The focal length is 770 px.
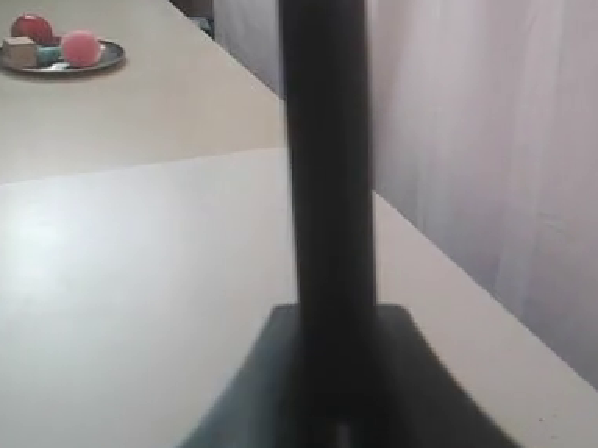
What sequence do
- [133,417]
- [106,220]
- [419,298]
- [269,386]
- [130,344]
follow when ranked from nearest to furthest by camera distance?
[269,386] < [133,417] < [130,344] < [419,298] < [106,220]

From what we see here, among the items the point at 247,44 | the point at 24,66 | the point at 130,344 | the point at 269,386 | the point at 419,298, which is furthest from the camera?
the point at 247,44

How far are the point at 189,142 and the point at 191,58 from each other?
19.87 inches

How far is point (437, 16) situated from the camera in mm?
1087

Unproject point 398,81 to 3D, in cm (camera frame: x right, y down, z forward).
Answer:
(16.3, -23.1, 123.3)

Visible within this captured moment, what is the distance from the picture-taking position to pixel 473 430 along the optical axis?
3.29 inches

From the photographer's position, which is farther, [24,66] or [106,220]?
[24,66]

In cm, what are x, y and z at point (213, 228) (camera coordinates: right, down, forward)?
(-11.4, 0.6, 103.0)

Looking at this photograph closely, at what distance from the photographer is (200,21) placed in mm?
2404

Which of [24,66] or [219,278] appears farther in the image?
[24,66]

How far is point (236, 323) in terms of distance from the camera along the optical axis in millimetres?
846

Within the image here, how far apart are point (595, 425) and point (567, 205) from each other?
0.27 m

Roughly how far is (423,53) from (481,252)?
0.31 meters

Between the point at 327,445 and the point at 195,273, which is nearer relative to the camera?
the point at 327,445

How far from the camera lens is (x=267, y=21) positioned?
1.81 metres

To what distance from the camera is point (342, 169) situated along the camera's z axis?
0.09 meters

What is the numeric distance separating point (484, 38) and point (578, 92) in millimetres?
188

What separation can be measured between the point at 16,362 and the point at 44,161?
0.50 metres

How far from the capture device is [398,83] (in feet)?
4.05

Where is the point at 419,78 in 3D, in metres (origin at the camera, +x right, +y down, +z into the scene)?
(0.186, -0.225, 1.172)

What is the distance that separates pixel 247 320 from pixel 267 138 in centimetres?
53.4

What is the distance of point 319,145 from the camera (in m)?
0.09

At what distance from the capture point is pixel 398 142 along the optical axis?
126.8cm
